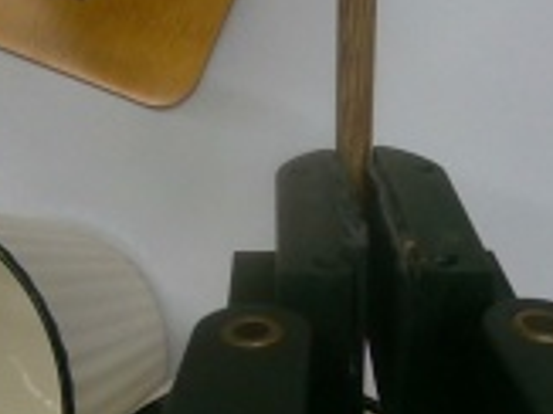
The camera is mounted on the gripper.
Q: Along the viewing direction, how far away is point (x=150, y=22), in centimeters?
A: Estimated at 24.3 cm.
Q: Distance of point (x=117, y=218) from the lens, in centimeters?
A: Maybe 24.5 cm.
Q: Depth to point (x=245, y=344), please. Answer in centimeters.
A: It's 7.2 cm away.
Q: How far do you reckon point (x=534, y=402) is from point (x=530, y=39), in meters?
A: About 0.199 m.
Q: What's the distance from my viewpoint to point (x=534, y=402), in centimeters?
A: Maybe 6.3 cm.
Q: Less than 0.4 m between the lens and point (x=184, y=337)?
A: Yes
